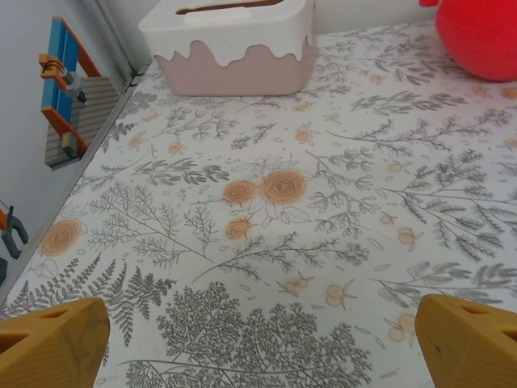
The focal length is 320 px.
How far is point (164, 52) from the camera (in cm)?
35.9
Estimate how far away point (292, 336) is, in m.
0.20
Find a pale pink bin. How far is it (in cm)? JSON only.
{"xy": [220, 48], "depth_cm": 33.5}
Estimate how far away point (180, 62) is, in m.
0.37
